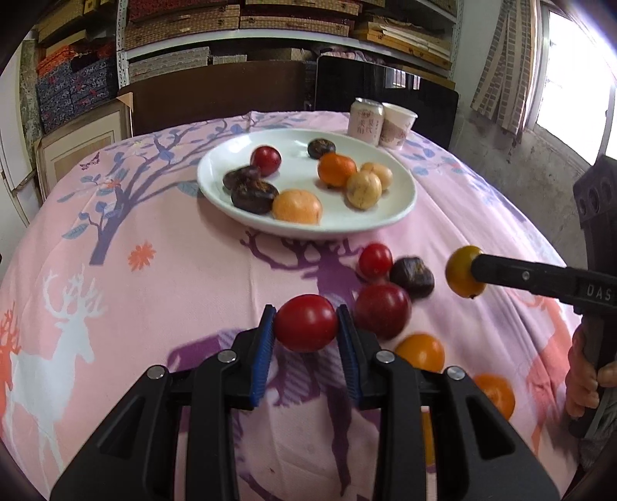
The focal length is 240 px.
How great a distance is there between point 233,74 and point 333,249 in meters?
1.066

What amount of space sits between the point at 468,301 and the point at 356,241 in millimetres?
126

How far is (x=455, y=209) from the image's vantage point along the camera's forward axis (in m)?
0.286

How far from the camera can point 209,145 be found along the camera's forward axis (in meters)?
0.357

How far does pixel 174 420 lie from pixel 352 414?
0.347ft

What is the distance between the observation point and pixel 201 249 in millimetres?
199

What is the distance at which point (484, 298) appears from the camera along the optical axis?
185 mm

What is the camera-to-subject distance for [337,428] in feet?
0.369

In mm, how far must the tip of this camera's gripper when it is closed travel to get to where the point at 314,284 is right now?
56

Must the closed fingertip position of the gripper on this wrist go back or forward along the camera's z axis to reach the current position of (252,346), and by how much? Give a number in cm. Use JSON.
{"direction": "back", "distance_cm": 4.3}

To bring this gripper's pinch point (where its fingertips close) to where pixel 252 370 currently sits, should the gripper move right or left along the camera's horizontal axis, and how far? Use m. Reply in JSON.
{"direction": "left", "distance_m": 0.018}

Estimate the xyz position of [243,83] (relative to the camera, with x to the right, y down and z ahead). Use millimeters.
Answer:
(-281, -780, 856)

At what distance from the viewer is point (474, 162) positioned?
47.92 inches

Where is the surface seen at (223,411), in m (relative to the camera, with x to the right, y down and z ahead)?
(-0.024, 0.045, 0.054)

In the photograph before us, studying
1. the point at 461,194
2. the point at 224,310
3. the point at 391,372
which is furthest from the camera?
the point at 461,194

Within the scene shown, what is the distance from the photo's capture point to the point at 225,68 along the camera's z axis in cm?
77.9

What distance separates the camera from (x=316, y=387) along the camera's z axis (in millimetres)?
131

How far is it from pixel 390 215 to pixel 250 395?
22.0cm

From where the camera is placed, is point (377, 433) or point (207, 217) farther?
point (207, 217)

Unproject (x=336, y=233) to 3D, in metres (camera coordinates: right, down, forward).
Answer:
(0.024, -0.016, 0.179)

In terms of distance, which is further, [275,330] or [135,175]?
[135,175]

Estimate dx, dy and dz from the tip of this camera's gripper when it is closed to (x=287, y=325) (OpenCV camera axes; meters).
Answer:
(-0.008, -0.002, -0.025)

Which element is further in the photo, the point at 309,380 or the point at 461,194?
the point at 461,194

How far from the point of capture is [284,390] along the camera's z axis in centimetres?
12.8

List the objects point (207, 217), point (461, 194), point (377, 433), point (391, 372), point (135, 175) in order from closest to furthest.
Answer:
point (391, 372), point (377, 433), point (207, 217), point (135, 175), point (461, 194)

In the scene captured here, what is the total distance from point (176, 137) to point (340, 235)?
0.413m

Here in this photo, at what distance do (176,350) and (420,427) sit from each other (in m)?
0.150
